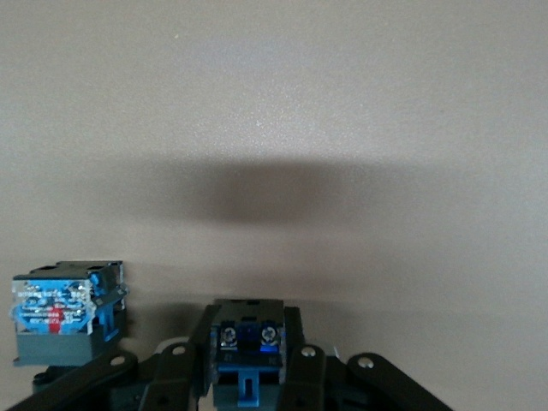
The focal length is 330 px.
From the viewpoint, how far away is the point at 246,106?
0.151 metres

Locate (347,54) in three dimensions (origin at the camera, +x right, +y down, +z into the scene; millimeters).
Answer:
(32, -68, 147)

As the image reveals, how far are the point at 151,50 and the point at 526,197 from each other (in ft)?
0.605

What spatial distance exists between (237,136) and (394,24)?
8.5cm

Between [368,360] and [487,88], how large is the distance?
0.127m

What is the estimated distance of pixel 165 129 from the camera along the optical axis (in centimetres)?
15.3

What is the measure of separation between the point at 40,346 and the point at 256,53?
156 mm

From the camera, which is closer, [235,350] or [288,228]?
[235,350]

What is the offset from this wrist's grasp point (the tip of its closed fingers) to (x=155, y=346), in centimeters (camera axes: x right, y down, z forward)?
(-5.0, 1.1, 0.3)

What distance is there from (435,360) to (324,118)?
130mm

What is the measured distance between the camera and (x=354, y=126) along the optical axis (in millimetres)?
150

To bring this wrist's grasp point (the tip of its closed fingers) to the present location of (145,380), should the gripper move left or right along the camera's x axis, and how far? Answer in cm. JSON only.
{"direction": "left", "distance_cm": 3.2}

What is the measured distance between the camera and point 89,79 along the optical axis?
15.1cm

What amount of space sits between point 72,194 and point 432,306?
18.2 cm

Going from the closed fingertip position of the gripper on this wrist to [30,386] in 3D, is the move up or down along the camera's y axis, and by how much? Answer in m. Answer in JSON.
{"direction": "down", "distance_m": 0.034}

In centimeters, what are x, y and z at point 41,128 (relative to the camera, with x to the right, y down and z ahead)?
(-11.1, -3.7, 15.5)

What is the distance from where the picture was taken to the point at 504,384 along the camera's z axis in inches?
6.45

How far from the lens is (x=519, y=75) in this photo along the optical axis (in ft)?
0.477

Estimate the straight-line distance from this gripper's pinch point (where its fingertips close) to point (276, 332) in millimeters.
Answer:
32

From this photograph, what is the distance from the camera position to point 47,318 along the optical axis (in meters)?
0.137

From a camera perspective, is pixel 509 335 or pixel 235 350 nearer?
pixel 235 350

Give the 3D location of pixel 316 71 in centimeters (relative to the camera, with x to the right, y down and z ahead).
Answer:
(1.8, -6.1, 14.8)

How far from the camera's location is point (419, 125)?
149 millimetres

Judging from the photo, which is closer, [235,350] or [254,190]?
[235,350]

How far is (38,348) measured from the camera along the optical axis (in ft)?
0.454
